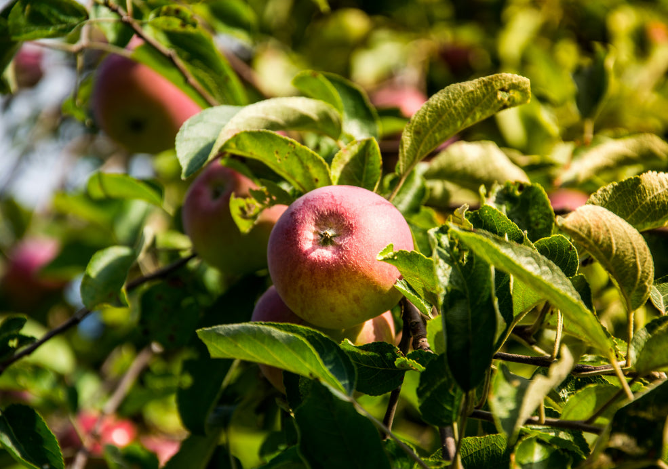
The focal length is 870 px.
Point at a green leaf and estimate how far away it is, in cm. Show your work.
Location: (538, 281)
Endpoints: (450, 226), (612, 350)
Span in pixels = √((612 − 450)² + (350 − 226)²) = 204 px
Actual span ≈ 9.2 cm
Distance from the camera = focal length × actual span ÷ span in pixels = 870 × 9.2 ÷ 204 = 39.2 cm
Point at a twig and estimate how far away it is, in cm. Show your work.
Location: (547, 421)
Endpoints: (468, 415), (601, 428)
Span in pixels = √((601 − 468)² + (428 − 415)²) = 134 px
Actual span ≈ 6.4 cm
Distance from the camera = focal length × actual span ÷ span in pixels = 870 × 6.4 ÷ 134 = 41.6 cm
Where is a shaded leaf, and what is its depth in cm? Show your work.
Location: (283, 350)
Endpoints: (199, 330), (353, 368)
Span in pixels = √((353 − 199)² + (368 − 330)²) = 159 px
Actual span ≈ 7.8 cm
Distance from the camera = focal length × actual span ÷ span in pixels = 870 × 7.8 ÷ 159 = 42.7 cm
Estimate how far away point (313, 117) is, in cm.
55.4
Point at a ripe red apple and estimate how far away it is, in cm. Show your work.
Location: (338, 256)
Endpoints: (313, 322), (361, 188)
Span in pixels = √((361 − 313)² + (322 − 188)²) = 142 px
Actual span ≈ 7.8 cm
Distance from the camera = focal length × actual span ÷ span in pixels = 870 × 7.8 ÷ 142 = 47.8 cm
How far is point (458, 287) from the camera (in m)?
0.407
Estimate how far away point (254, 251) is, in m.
0.601
